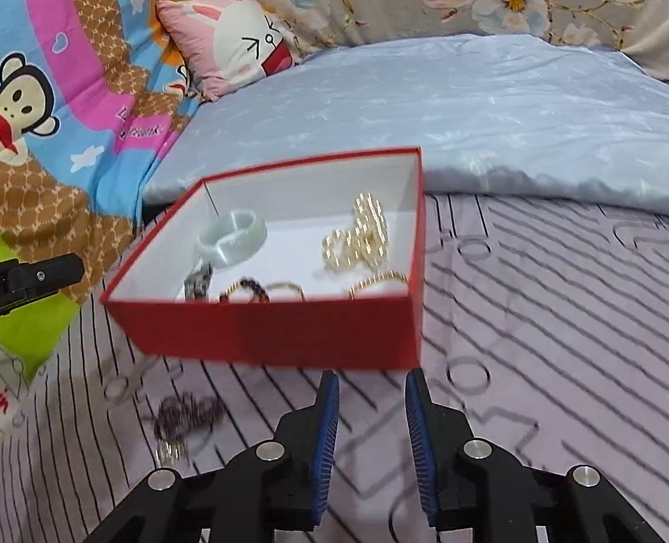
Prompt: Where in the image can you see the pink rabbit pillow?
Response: column 236, row 43

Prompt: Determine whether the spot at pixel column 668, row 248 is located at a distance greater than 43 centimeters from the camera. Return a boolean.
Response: False

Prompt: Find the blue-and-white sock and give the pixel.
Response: No blue-and-white sock in view, so I can't say.

